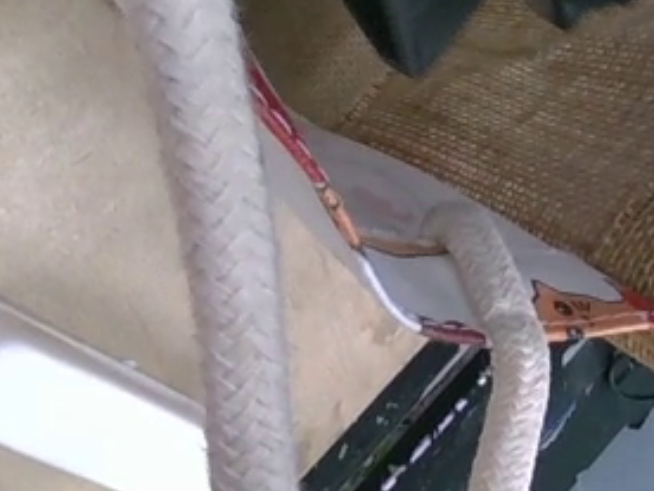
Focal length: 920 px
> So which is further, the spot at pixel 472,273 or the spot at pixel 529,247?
I'd go with the spot at pixel 529,247.
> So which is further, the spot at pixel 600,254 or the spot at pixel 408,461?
I'd go with the spot at pixel 408,461.
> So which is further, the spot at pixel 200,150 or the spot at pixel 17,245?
I'd go with the spot at pixel 17,245.
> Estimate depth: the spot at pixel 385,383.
365 millimeters or so.
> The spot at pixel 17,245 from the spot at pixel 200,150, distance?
Roughly 184 millimeters in a straight line.
